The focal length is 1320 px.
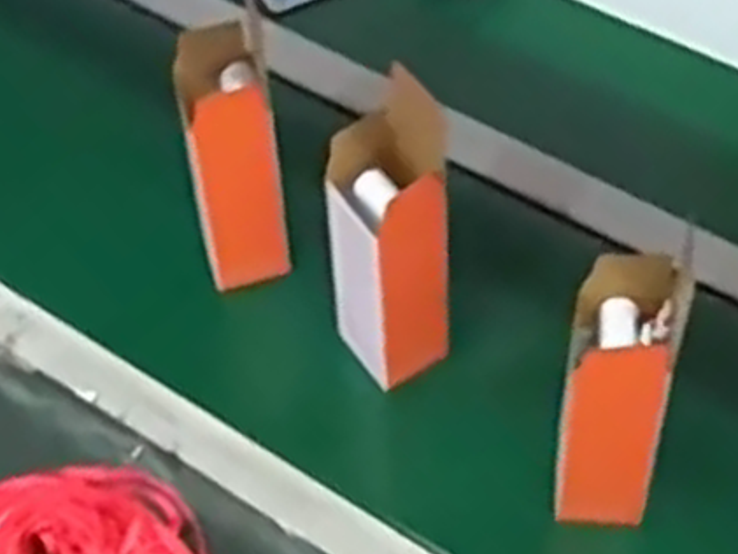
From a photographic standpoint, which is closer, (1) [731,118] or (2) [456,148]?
(2) [456,148]

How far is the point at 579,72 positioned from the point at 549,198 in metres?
0.238

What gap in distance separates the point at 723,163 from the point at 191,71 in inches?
22.69

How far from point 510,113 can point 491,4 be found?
0.109m

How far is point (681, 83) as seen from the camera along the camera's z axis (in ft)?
4.047

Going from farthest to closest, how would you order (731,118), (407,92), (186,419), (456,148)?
(731,118), (456,148), (186,419), (407,92)

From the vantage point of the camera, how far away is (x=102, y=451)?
3.044ft

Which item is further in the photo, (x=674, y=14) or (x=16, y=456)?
(x=16, y=456)

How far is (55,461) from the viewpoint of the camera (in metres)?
0.928

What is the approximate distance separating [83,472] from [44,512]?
4.1 centimetres

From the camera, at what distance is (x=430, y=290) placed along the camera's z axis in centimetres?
87.9

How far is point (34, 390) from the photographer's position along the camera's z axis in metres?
0.966

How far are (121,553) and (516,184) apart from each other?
1.411ft

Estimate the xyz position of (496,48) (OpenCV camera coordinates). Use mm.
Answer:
(123, -219, 1256)

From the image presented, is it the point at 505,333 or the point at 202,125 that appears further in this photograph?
the point at 505,333

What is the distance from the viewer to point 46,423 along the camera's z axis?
94.8 centimetres

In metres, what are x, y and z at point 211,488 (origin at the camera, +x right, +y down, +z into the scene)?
(-0.108, 0.144, 0.910)

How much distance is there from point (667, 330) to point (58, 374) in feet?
1.483

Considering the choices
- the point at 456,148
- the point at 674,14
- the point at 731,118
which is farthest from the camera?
the point at 731,118

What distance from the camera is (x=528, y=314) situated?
0.972m

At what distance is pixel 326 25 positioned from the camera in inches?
48.93

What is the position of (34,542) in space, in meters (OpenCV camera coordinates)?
(-0.214, 0.170, 0.855)

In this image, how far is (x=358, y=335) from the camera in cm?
92.9
